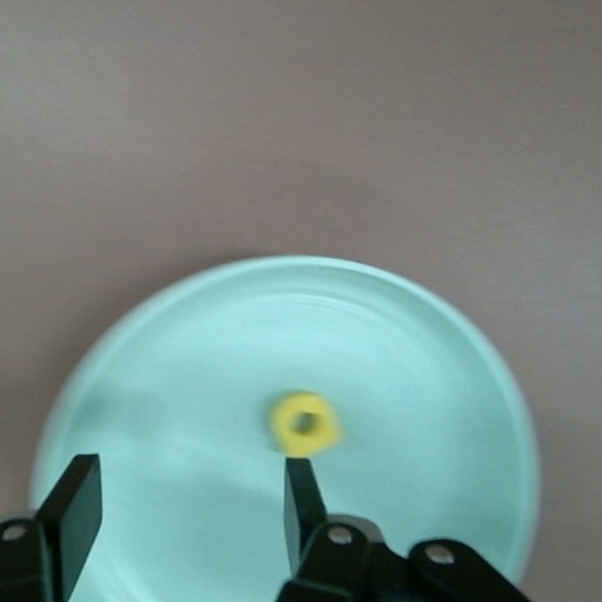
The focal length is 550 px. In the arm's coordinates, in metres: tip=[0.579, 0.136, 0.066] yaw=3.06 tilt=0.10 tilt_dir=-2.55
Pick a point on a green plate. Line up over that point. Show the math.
Green plate: at (173, 395)
Where the gripper would land: (191, 422)
Error right in the image ~ -0.008 m
Error up in the image ~ 0.012 m
Image right, in the arm's axes = (cos(yaw), sin(yaw)) = (cos(3.06), sin(3.06)) = (-0.997, 0.082)
Image up, in the arm's axes = (-sin(yaw), cos(yaw)) = (-0.082, -0.997)
Move = error right * image right + error up * image up = -0.008 * (-0.997, 0.082) + 0.012 * (-0.082, -0.997) = (0.007, -0.013) m
Target = tip + move = (0.579, 0.136) + (0.007, -0.013) = (0.586, 0.123) m
Length of the move = sqrt(0.007**2 + (-0.013)**2) = 0.015 m
Lined up before the move (within 0.02 m)? 0.015 < 0.02, so yes
